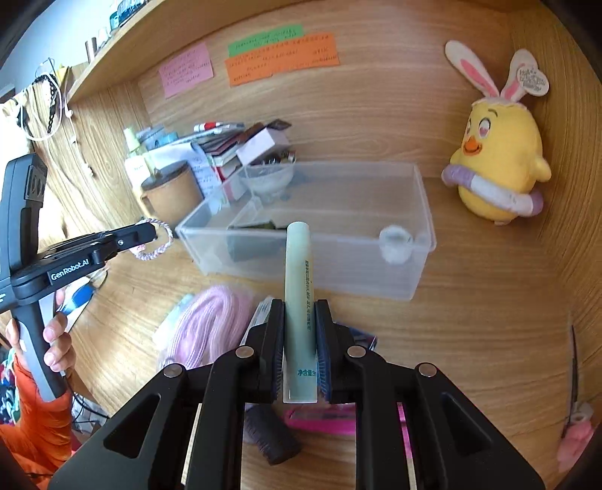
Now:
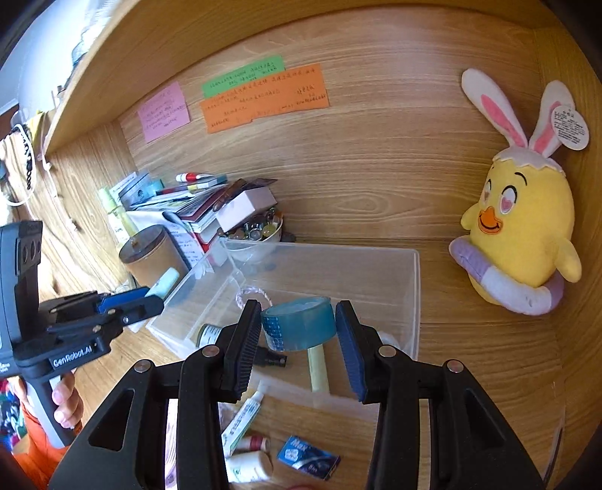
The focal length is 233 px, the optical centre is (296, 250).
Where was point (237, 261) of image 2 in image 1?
[255, 191]
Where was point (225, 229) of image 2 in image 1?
[244, 164]
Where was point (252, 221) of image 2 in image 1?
[269, 158]
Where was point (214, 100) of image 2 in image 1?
[238, 58]
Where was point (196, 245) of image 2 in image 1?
[216, 180]
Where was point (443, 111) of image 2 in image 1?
[431, 72]
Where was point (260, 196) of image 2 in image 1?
[278, 135]
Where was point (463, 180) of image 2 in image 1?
[450, 127]
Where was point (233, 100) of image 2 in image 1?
[256, 58]
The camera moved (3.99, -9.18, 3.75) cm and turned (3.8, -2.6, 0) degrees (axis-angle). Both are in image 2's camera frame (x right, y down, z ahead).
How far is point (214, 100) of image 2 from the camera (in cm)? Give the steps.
Match in image 1: (238, 58)
Lens distortion: too large to triangulate
Depth ≈ 30.1 cm
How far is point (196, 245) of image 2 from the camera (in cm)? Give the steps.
Match in image 1: (216, 180)
Lens distortion: too large to triangulate
Depth ≈ 36.0 cm
